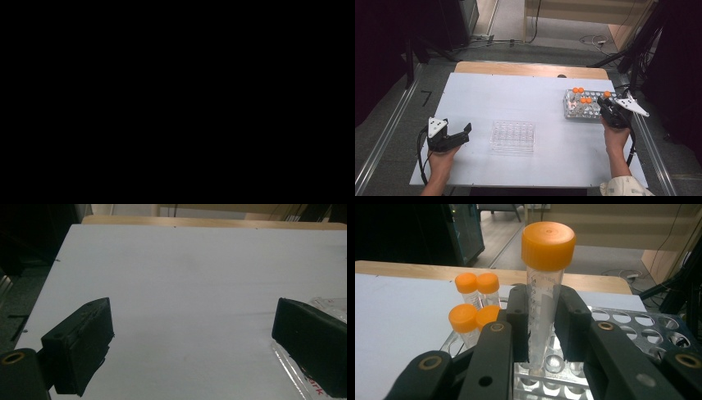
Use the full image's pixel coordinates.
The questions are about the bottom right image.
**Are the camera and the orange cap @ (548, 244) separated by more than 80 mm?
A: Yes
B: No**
B: No

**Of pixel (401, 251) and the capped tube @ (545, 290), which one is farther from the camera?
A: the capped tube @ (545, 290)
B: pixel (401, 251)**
B: pixel (401, 251)

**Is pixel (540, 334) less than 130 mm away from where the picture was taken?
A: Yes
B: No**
A: Yes

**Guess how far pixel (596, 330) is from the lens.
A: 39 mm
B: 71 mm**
B: 71 mm

